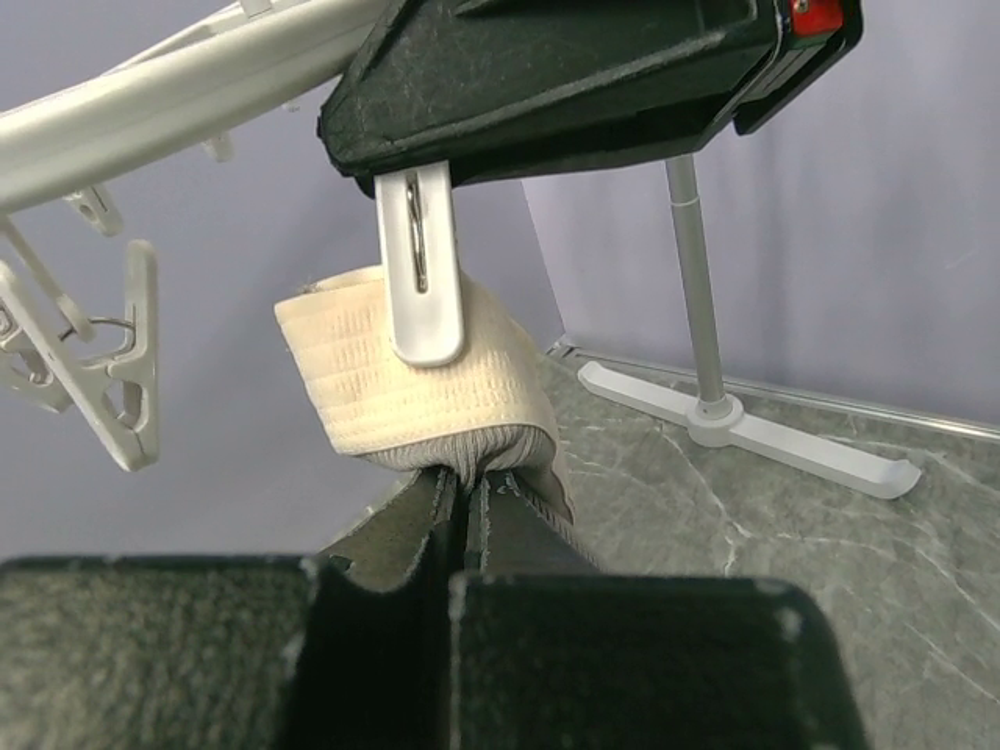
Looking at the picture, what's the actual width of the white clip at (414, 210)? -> 0.6 inches
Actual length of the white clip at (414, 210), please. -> 1.5 inches
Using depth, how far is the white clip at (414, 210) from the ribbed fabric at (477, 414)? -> 1.7 inches
